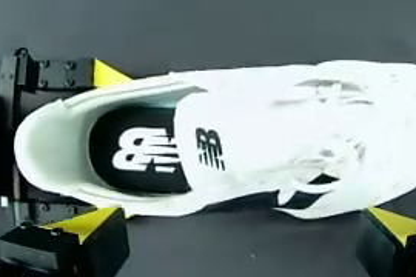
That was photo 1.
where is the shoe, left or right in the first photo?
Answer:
right
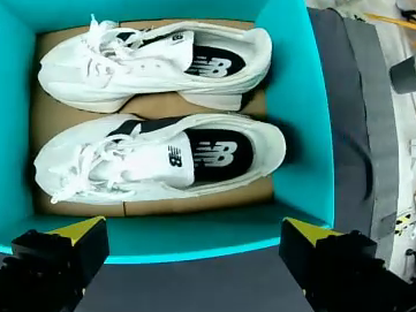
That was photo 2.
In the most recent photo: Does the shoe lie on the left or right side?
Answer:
left
